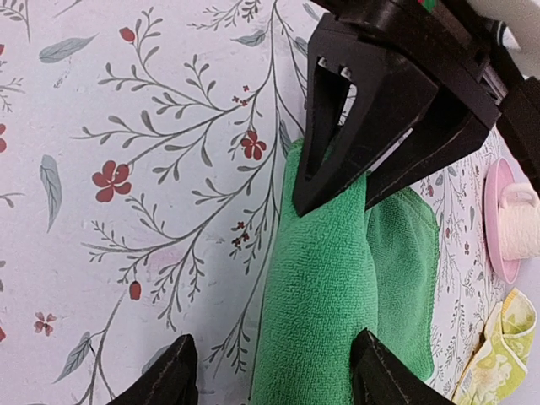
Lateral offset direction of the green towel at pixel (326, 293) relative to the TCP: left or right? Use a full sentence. Relative to the gripper, the green towel at pixel (326, 293) is on the right.
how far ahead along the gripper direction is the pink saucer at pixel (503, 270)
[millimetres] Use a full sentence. The fingertips would draw level with the pink saucer at pixel (503, 270) after a forward move of 161 millimetres.
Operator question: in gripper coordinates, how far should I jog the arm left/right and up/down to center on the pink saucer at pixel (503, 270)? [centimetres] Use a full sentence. Aligning the claw with the pink saucer at pixel (503, 270) in the end effector's frame takes 31.3 centimetres to the right and 12.3 centimetres down.
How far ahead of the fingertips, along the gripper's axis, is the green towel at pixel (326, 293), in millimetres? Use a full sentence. The green towel at pixel (326, 293) lies ahead of the gripper tips, along the gripper axis, by 13 millimetres.
